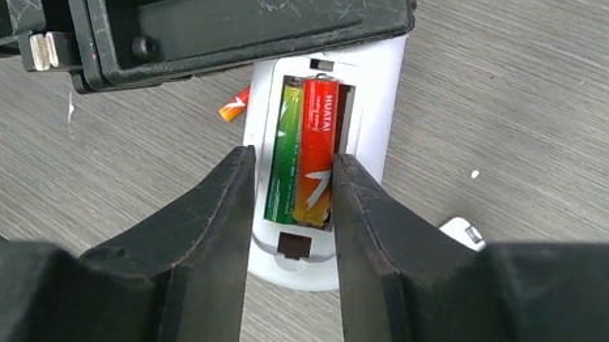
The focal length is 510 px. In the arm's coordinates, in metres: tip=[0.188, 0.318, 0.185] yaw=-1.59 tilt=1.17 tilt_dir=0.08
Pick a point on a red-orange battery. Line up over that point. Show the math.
Red-orange battery: at (318, 141)
Spot straight below the gripper: (291, 164)
Gap right in the picture ≈ 0.009 m
Gap up in the picture ≈ 0.005 m
Picture right, in the arm's axes = (cos(yaw), sin(yaw)) = (cos(-1.59), sin(-1.59)) = (-0.019, -1.000)
Picture up, in the arm's axes = (-sin(yaw), cos(yaw)) = (1.000, -0.019)
Move = gap right × picture right + gap up × picture up = 0.009 × (-0.019, -1.000) + 0.005 × (1.000, -0.019) = (0.005, -0.009) m
Goal = tip + move = (0.188, 0.318) + (0.005, -0.009) = (0.193, 0.309) m
Distance to move = √(0.005² + (-0.009)²) = 0.010 m
Already lined up (within 0.02 m)? 0.010 < 0.02, so yes
